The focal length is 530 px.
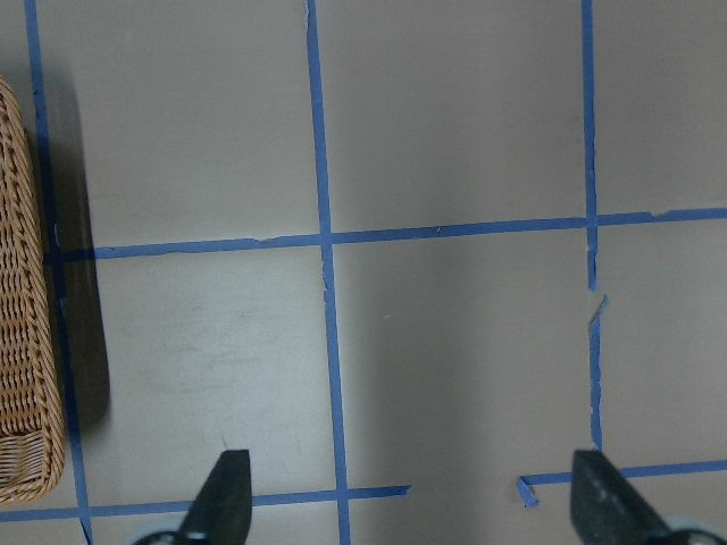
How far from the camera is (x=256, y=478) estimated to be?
490 mm

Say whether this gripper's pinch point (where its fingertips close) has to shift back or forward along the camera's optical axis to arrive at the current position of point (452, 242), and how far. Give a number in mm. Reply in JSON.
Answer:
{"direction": "forward", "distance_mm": 315}

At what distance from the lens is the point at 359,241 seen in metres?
0.474

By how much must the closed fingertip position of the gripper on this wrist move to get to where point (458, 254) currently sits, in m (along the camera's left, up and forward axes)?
(-0.071, 0.075, 0.316)

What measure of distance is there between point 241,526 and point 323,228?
13.87 inches

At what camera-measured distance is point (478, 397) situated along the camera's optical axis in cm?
48.8

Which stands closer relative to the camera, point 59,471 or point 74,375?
point 59,471

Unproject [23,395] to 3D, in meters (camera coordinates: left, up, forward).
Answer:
(0.302, -0.107, 0.462)

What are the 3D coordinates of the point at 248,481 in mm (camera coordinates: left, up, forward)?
(32, -56, 142)

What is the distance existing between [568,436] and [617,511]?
16.07 inches

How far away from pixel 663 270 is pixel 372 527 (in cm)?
36.0

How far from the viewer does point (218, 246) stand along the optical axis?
0.472 m

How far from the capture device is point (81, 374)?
1.569 feet

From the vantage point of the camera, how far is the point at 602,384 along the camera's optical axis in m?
0.489

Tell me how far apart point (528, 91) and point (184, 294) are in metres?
0.356

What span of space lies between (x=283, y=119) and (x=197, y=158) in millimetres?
83

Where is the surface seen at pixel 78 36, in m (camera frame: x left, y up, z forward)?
(0.249, 0.206, 0.454)

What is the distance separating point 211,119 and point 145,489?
1.129ft

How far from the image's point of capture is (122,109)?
0.460m

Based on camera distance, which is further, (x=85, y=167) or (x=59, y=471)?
(x=85, y=167)

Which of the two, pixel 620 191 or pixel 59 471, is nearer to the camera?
pixel 59 471

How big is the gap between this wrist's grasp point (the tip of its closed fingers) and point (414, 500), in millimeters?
370

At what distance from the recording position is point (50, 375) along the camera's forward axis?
1.400 ft

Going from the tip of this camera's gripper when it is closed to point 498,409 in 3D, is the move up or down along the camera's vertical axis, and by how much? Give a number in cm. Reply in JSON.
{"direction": "down", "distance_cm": 6.8}

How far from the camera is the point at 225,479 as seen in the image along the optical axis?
0.417ft
